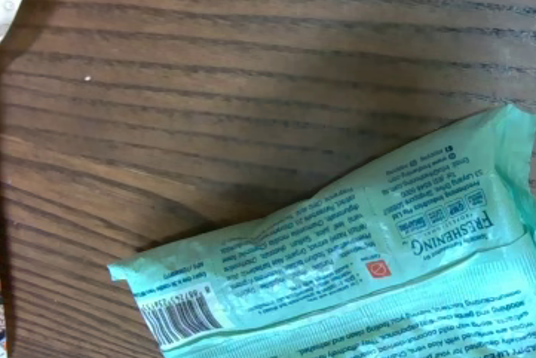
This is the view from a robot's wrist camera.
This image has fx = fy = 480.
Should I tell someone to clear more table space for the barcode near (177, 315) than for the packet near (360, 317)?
no
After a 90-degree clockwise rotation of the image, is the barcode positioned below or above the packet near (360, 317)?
above
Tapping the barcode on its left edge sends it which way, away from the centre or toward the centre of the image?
toward the centre
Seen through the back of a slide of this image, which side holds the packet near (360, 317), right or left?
left
